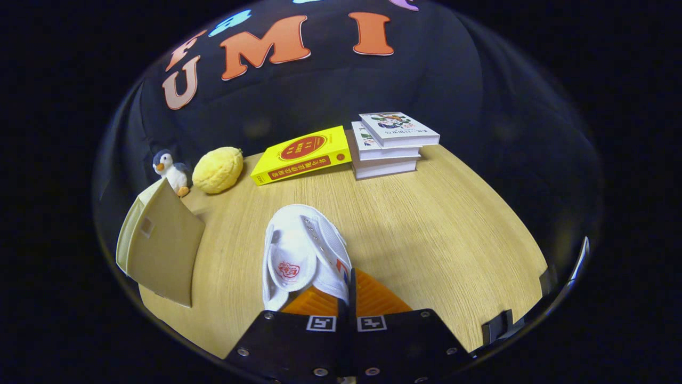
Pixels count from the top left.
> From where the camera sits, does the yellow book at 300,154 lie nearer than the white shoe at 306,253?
no
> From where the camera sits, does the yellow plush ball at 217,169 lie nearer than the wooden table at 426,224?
no
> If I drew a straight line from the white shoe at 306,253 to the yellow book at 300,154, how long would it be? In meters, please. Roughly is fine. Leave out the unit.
0.35
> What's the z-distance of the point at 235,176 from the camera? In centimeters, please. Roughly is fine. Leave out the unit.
43
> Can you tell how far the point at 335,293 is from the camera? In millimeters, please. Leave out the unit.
100
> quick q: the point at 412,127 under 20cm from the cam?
no
